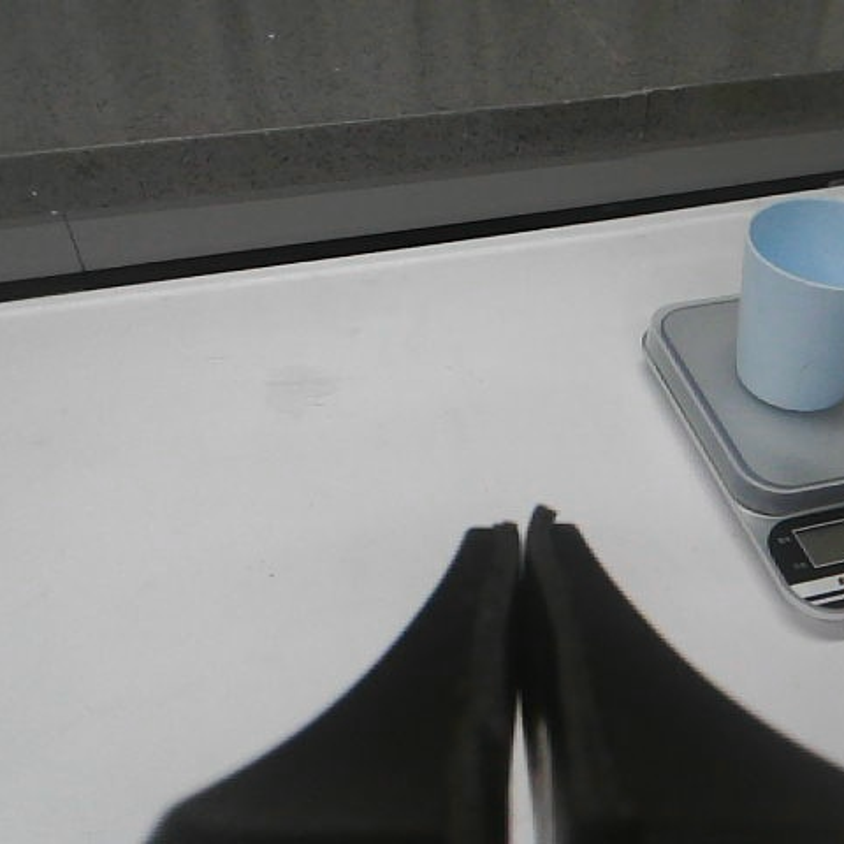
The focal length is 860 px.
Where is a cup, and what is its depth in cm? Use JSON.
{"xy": [829, 268], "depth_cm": 42.8}
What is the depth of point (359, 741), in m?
0.07
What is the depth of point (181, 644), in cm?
36.6
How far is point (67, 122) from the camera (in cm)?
52.2
